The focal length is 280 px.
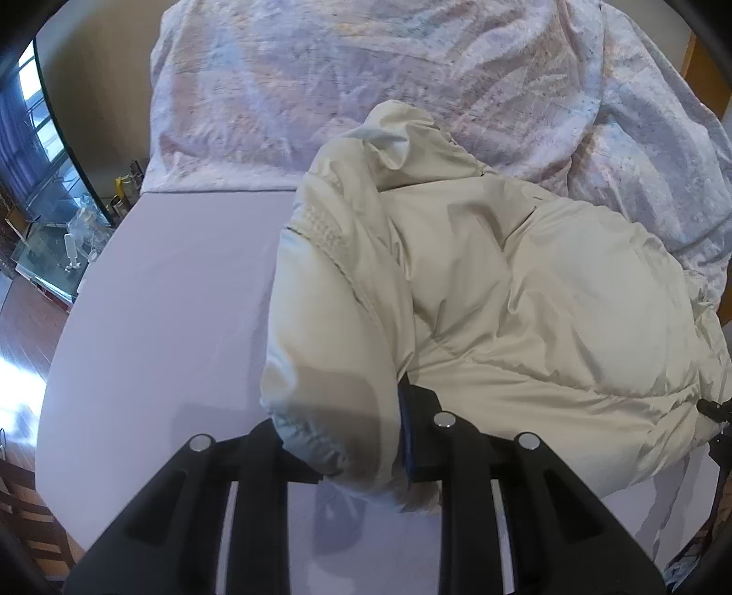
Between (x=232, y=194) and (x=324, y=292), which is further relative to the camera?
(x=232, y=194)

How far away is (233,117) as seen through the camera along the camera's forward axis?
0.24 m

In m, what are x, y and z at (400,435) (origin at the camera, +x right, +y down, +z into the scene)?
(0.011, 0.043, 0.080)

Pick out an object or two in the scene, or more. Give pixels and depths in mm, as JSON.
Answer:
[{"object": "crumpled floral duvet", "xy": [366, 83], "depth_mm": 206}]

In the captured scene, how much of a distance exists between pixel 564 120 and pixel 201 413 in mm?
445

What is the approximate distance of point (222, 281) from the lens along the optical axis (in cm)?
22.5

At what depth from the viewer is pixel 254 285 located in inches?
8.82

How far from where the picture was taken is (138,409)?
16.3cm

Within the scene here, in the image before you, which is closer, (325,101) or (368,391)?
(368,391)

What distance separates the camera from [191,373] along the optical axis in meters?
0.18

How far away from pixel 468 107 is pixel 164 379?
1.182ft

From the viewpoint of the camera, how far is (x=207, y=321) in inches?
8.08

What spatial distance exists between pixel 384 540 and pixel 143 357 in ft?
0.78

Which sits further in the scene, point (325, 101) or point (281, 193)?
point (281, 193)

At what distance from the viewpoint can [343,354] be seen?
0.260ft

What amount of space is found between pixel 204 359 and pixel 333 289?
0.529 ft

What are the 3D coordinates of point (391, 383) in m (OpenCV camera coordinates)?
(0.009, 0.027, 0.086)

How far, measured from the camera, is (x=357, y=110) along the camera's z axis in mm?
229
